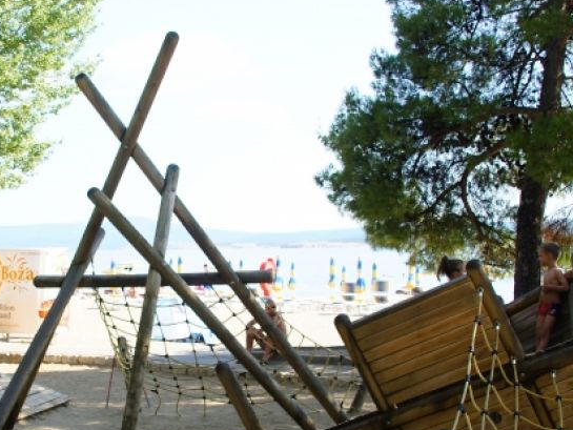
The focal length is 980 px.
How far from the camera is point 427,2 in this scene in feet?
47.0

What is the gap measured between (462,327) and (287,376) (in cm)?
717

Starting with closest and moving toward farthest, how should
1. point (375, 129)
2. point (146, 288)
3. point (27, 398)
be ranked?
1. point (146, 288)
2. point (27, 398)
3. point (375, 129)

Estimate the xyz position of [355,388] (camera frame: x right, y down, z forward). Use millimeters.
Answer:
(849, 2154, 12223)

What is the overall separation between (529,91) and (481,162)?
1.18m

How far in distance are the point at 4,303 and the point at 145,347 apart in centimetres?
1229

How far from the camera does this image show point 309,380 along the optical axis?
8705 mm

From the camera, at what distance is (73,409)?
11.8m

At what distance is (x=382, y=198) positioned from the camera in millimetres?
13939

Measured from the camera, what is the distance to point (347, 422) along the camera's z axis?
7484 millimetres

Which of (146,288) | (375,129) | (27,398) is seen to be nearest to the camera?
(146,288)

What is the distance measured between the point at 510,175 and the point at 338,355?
3.82 metres

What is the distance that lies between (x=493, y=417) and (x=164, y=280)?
3202 millimetres

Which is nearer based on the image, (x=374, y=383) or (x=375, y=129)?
(x=374, y=383)

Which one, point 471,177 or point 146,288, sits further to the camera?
point 471,177

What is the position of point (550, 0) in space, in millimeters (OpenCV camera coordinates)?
(3421, -2795, 13584)

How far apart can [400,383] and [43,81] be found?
16570 mm

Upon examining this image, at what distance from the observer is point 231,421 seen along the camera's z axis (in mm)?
11516

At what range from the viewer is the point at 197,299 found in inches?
341

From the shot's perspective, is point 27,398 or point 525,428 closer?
point 525,428

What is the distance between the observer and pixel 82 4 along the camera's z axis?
22117 millimetres

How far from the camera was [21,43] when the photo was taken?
21299 mm

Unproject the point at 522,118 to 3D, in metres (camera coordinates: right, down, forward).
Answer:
(3.21, -1.31, 14.12)
